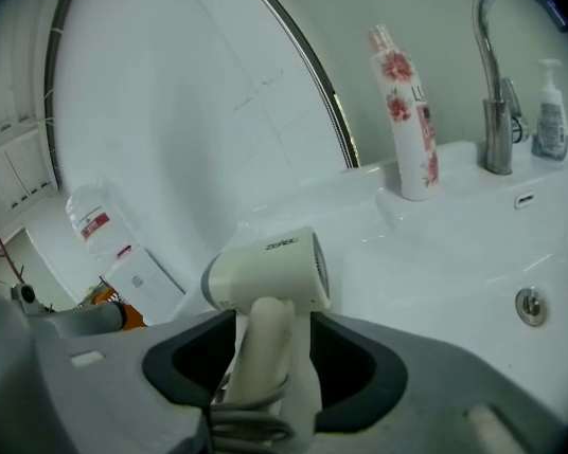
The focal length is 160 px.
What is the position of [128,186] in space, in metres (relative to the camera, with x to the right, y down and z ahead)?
(-0.655, -0.182, 0.501)

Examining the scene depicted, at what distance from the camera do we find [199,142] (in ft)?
1.038

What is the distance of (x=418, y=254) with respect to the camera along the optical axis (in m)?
0.146

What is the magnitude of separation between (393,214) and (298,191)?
17.4 centimetres

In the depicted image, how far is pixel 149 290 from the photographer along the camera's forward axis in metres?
0.711

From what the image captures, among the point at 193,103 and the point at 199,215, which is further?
the point at 199,215

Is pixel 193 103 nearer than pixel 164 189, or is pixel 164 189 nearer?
pixel 193 103

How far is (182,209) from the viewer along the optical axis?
0.458m

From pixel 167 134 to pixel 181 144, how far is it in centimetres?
5.7

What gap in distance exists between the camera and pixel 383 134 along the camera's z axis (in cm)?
31.6

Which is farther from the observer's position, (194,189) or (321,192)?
(194,189)

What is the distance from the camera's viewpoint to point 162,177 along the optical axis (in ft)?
1.350

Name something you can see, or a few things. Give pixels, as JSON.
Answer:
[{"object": "handle", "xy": [261, 346]}]

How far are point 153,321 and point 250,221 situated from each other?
0.975 meters

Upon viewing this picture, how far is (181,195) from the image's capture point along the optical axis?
42.6 centimetres

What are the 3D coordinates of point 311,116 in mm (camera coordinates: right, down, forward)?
(46, -183, 237)

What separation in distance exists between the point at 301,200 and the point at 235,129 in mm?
192

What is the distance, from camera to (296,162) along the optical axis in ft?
0.946
